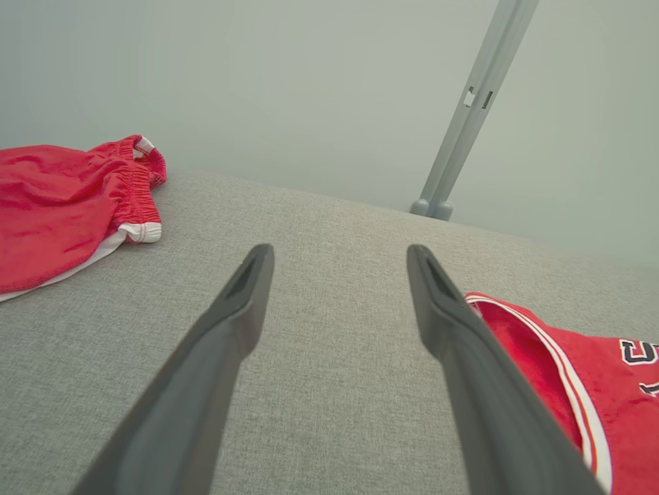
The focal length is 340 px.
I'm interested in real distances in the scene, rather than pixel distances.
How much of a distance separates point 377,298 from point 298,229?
0.367 ft

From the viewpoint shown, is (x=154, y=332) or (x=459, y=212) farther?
(x=459, y=212)

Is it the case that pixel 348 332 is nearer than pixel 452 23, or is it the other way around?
pixel 348 332

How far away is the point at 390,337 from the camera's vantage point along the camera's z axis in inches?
10.06

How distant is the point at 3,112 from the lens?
24.88 inches

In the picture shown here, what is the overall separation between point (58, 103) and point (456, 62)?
0.77 metres

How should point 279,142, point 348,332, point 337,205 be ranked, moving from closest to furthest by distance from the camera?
point 348,332 → point 337,205 → point 279,142

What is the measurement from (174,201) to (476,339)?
33.3cm

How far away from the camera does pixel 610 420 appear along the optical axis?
214mm

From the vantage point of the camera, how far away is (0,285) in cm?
20.9

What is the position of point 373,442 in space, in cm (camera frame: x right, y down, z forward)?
(2.6, 11.3, 19.5)

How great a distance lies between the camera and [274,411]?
0.646ft

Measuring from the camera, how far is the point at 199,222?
1.046ft

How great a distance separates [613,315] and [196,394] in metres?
0.43

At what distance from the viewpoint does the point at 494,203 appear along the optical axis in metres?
0.78

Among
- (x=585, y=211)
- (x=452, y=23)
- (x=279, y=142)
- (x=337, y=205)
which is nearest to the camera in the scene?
(x=337, y=205)

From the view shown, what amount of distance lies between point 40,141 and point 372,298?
0.79 metres

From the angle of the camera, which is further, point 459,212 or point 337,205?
point 459,212

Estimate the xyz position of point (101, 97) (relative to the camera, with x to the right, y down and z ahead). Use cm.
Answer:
(-44.3, -29.2, 62.4)

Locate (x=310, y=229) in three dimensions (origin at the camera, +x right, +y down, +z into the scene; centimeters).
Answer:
(-1.9, -1.9, 34.7)

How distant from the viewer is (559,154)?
708mm

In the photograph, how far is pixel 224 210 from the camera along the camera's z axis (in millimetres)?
344

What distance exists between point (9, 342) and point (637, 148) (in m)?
1.04
